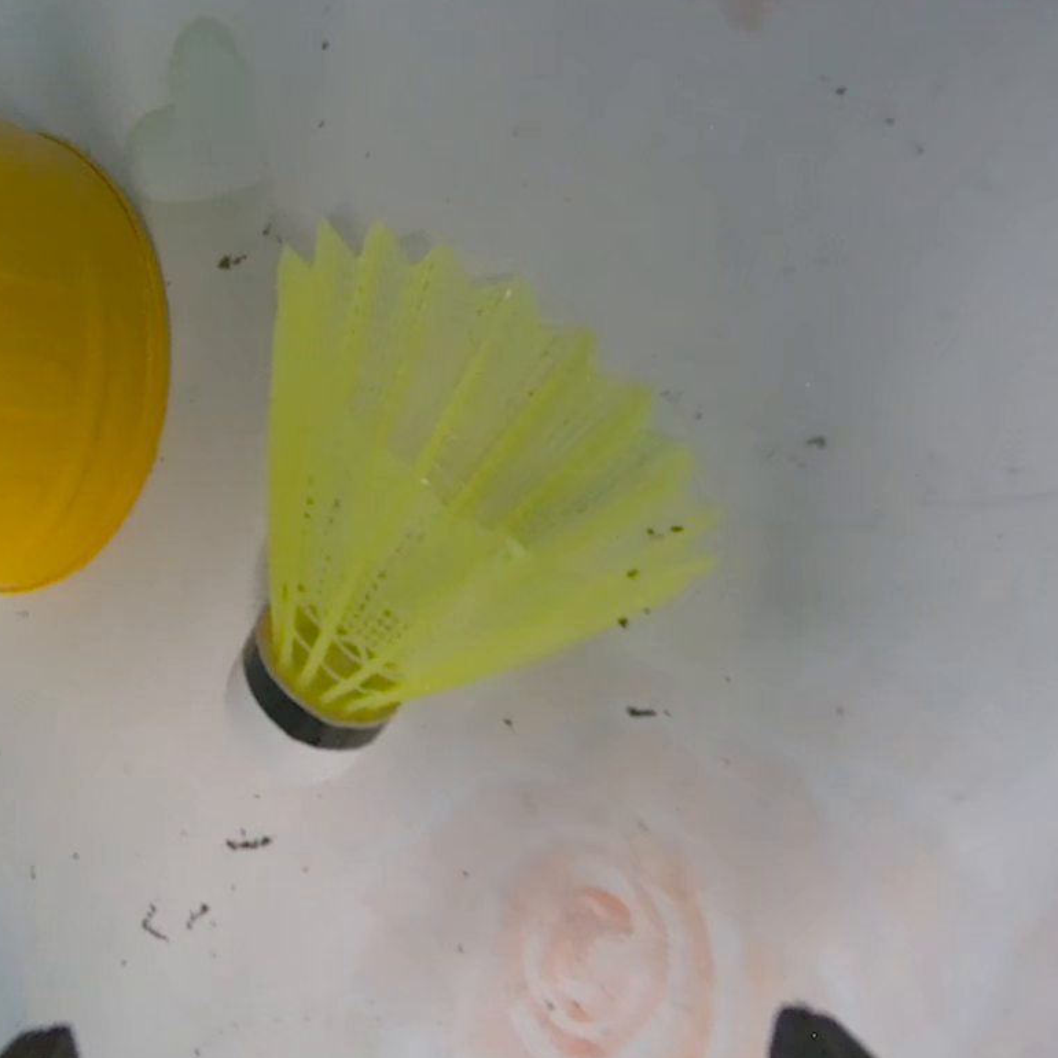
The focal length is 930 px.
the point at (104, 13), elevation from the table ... 0.0 centimetres
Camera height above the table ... 14.8 centimetres
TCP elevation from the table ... 6.3 centimetres
